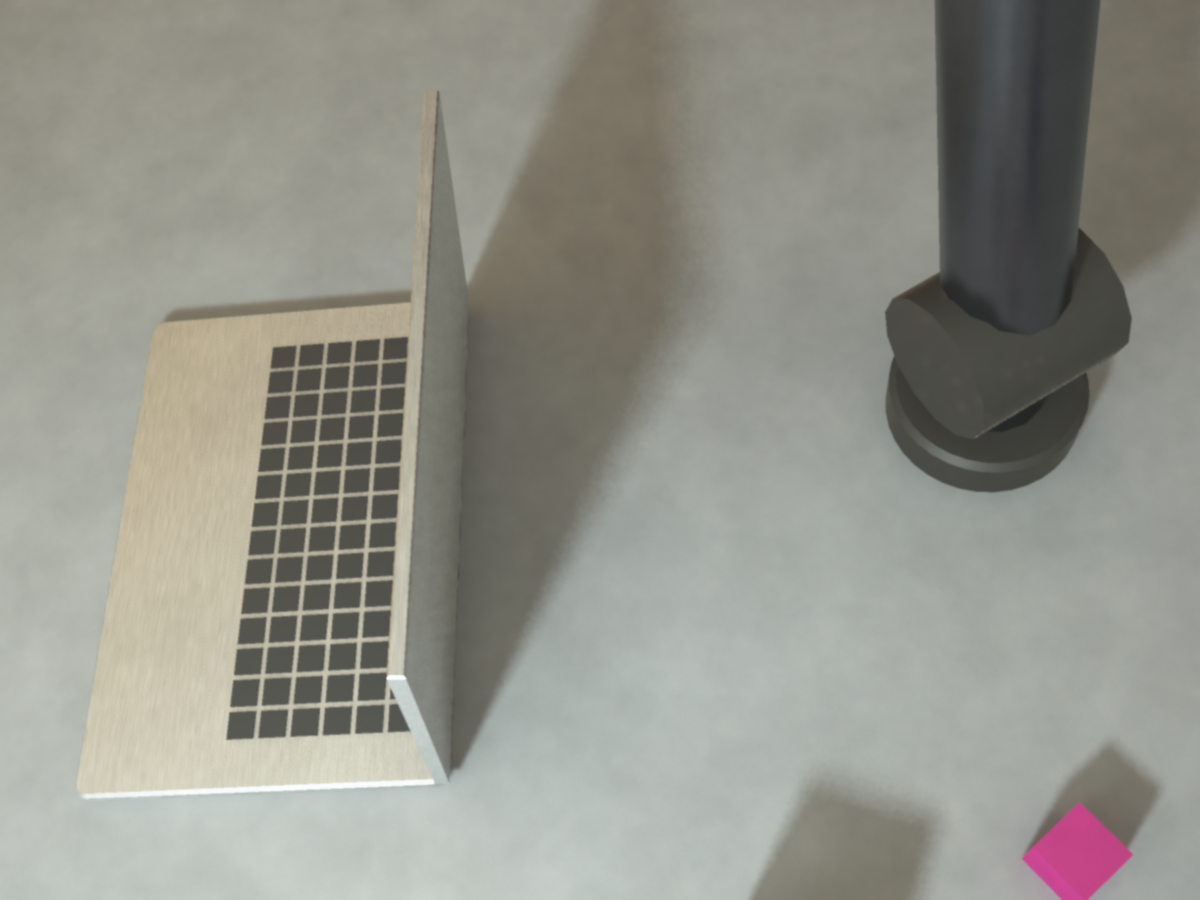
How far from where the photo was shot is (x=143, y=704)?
2.482ft

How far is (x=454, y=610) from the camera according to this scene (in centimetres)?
75.1

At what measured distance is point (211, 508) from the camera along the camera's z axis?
81.0 centimetres

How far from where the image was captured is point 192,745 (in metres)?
0.741

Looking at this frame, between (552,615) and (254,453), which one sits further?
(254,453)

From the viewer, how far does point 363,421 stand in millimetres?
824

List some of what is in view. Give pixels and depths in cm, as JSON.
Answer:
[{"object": "block", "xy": [1077, 855], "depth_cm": 63.6}]

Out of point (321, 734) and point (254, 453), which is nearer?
point (321, 734)

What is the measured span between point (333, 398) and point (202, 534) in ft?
0.388

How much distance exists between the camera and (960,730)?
703 mm

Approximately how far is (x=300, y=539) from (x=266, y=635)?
6.2cm

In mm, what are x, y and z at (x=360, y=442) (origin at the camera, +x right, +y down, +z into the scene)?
(-152, -5, 817)

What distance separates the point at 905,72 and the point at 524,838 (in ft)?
1.914

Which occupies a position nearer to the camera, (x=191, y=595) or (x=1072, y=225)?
(x=1072, y=225)

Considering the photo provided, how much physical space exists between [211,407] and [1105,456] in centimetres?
56.1

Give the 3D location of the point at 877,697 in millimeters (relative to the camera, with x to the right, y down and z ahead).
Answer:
(154, 138, 717)

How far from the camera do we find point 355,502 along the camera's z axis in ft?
2.619

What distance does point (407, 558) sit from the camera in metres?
0.564
